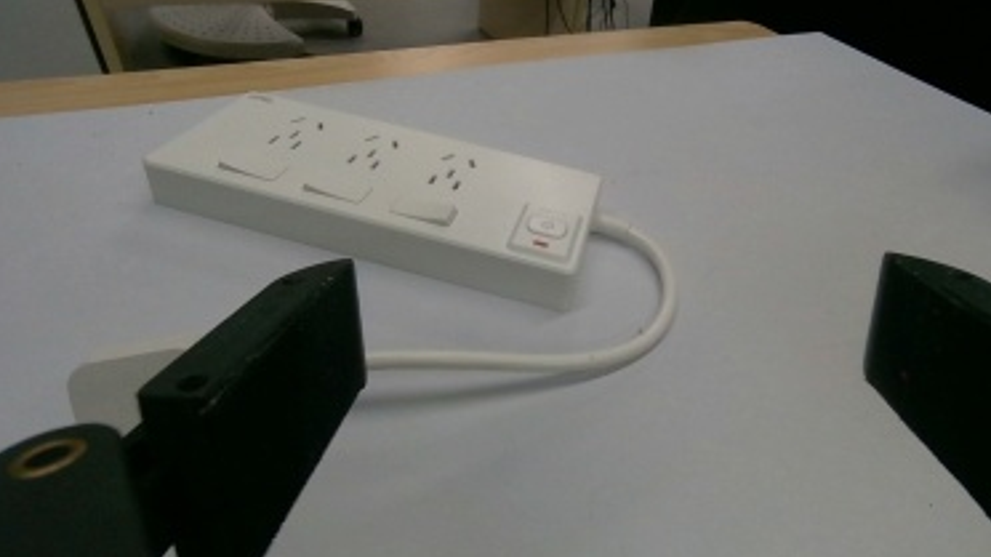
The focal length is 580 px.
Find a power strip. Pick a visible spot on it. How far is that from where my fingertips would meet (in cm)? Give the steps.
Where the fingertips would meet: at (606, 281), depth: about 11.2 cm
Power strip: at (464, 214), depth: about 27.5 cm
Forward = object depth - fingertip depth = 27.5 - 11.2 = 16.3 cm
Right of the fingertips: about -5.2 cm
Down from the fingertips: about -2.2 cm
Straight-line distance = sqrt(forward^2 + right^2 + down^2) = sqrt(16.3^2 + (-5.2)^2 + (-2.2)^2) = 17.3 cm
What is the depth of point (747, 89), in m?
0.519
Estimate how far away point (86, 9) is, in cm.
115.3
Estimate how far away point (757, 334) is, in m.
0.276
